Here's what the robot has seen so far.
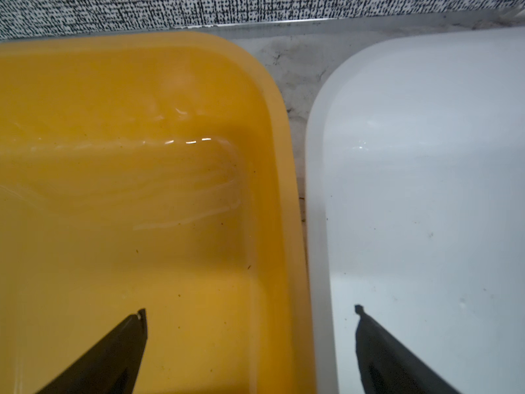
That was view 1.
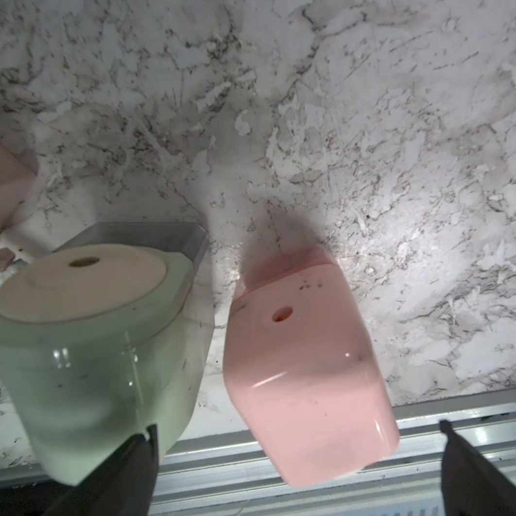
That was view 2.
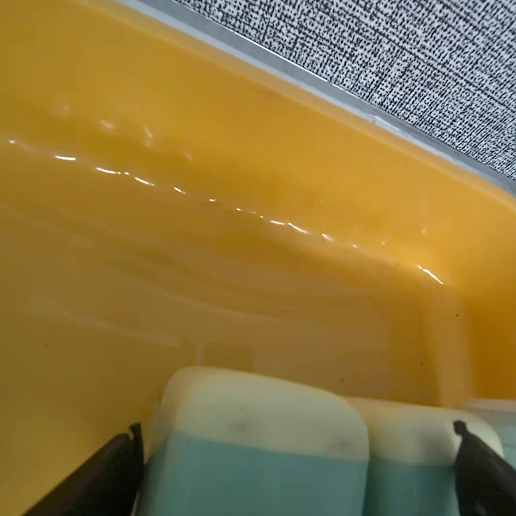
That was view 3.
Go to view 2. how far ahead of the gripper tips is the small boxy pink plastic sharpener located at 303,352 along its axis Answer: 1.7 cm in the pointing direction.
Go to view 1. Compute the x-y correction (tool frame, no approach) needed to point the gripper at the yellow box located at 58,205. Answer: Adjust 13.3 cm to the left and 1.5 cm up.
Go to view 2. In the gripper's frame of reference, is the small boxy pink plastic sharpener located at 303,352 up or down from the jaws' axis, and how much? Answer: I'd say 1.9 cm up.
